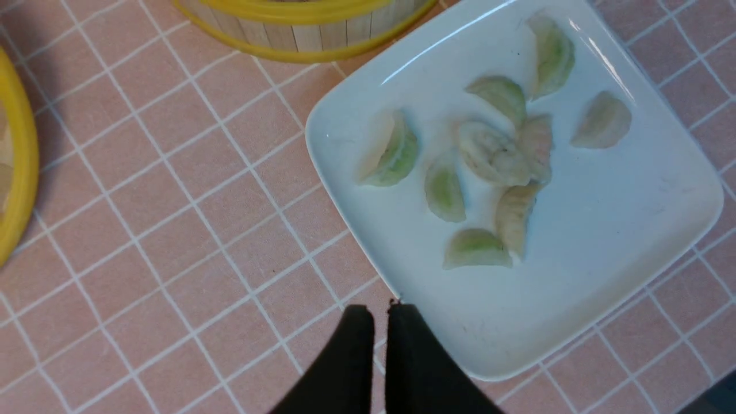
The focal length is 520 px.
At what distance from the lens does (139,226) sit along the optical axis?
1.208 feet

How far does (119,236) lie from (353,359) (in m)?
0.33

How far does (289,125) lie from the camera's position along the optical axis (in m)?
0.38

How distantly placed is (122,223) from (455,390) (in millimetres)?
345

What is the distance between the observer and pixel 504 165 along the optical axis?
357 mm

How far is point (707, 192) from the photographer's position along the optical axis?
14.40 inches

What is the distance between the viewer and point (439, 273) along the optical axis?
1.198ft

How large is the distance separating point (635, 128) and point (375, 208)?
20.0 centimetres

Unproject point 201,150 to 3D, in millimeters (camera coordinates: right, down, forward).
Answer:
(-122, -46, 377)

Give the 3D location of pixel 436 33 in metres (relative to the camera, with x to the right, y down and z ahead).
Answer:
(0.047, -0.131, 0.376)

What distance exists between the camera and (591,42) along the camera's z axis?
38.6 centimetres

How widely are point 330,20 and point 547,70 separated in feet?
0.53

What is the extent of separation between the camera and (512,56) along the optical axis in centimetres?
38.7

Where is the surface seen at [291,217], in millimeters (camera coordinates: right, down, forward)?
(-57, 3, 372)

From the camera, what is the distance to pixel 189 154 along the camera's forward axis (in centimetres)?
37.6

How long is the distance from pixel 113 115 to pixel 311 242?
0.17 m

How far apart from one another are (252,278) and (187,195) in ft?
0.25

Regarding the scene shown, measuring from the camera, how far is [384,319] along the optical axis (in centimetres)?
10.8
